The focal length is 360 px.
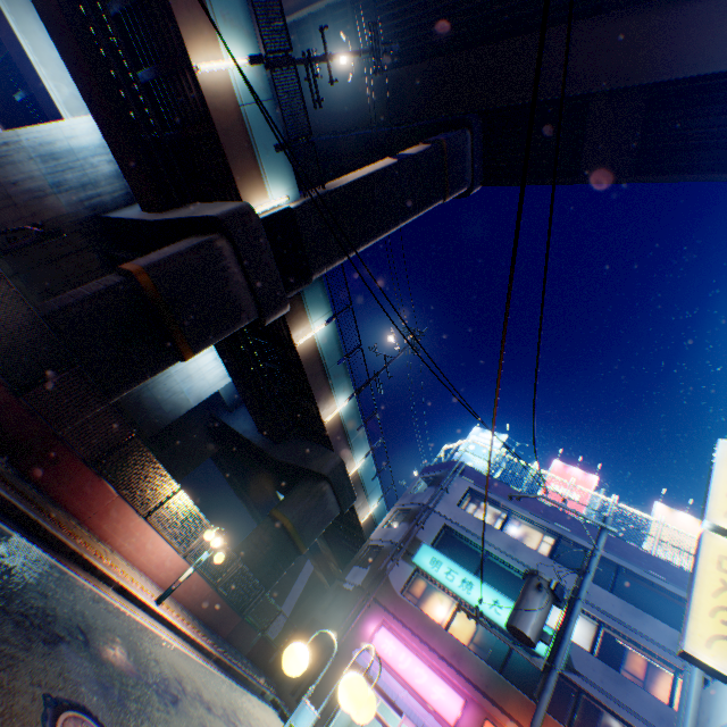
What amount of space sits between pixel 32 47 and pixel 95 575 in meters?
19.2

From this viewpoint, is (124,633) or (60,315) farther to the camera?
(60,315)

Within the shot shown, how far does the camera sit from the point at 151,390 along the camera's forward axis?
21.0m

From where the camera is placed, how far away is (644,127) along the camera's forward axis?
17328 mm

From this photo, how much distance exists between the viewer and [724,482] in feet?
26.7

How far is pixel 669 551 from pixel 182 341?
2643 cm

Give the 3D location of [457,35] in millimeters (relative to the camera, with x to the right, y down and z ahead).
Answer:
(5136, -17961, 19922)

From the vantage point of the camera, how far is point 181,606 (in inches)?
497

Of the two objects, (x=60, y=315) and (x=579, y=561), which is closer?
(x=60, y=315)

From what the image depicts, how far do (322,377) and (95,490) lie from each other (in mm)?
10477

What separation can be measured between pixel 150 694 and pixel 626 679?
18417 mm

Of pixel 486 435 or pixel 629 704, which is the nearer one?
pixel 629 704

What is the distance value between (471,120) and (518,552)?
24.3 meters

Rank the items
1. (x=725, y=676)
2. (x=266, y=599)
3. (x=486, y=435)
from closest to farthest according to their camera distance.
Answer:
(x=725, y=676) < (x=486, y=435) < (x=266, y=599)

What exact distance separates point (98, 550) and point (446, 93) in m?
25.5

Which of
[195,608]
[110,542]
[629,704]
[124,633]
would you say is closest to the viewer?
[124,633]

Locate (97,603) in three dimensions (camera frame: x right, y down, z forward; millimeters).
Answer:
(-5336, 4812, 7281)

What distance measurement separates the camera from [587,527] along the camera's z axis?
65.4 feet

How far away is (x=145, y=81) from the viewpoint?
12.2 m

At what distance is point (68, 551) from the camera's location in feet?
25.3

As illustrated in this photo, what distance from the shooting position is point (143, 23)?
11344mm

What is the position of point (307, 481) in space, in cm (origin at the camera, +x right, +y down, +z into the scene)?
(-314, 656, 2030)

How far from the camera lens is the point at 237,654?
15266mm
